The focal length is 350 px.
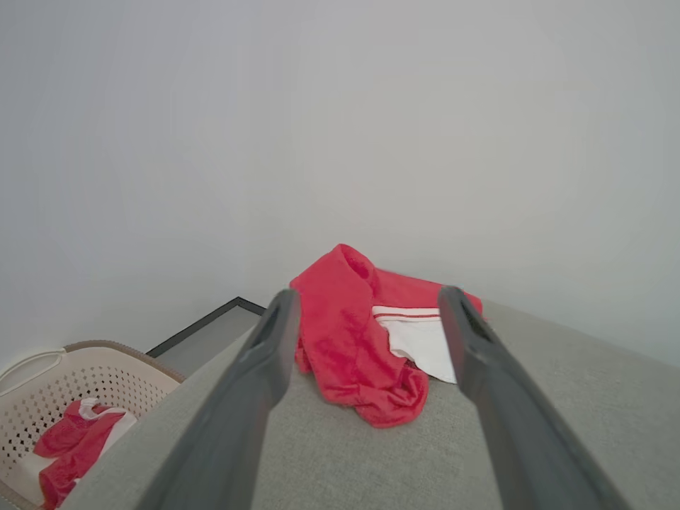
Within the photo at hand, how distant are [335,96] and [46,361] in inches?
26.78

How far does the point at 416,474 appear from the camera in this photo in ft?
0.88

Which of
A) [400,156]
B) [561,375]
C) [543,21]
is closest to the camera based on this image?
[561,375]

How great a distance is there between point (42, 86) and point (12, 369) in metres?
0.43

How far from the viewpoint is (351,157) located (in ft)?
2.28

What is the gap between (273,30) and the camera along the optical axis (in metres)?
0.67

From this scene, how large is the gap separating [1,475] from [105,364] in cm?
20.1

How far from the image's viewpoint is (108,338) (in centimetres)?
71.8

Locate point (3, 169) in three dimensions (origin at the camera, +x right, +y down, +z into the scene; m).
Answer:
(-0.459, -0.116, 0.490)

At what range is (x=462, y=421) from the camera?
0.31 m

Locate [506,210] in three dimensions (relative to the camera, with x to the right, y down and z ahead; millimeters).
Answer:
(297, -80, 597)

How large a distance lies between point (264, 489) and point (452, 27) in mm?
648

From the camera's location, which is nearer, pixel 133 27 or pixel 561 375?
pixel 561 375

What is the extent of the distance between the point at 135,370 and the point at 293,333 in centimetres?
69.2

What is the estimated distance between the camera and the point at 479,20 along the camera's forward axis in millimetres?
512

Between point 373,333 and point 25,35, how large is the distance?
587 millimetres

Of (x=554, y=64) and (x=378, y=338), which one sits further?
(x=554, y=64)

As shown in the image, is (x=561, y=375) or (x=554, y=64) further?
(x=554, y=64)

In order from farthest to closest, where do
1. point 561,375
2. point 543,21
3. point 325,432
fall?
1. point 543,21
2. point 561,375
3. point 325,432

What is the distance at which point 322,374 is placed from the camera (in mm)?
310

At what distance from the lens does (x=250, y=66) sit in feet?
2.38

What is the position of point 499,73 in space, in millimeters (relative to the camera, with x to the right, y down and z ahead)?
(256, -293, 526)

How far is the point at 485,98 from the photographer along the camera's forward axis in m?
0.55
